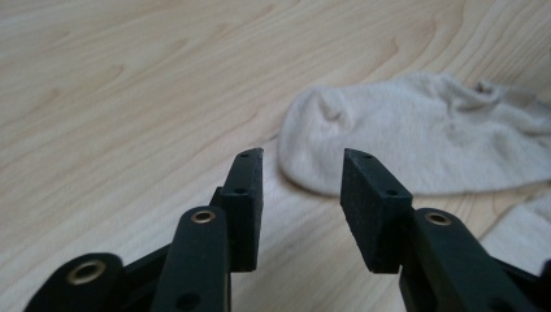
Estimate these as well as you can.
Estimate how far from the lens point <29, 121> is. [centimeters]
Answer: ~16.7cm
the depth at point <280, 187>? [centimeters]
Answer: ~14.6cm
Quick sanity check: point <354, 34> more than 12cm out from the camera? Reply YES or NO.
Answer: YES
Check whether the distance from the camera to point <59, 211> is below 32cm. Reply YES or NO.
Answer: YES
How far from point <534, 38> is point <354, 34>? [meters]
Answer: ~0.146m
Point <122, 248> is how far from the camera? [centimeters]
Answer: ~12.7cm
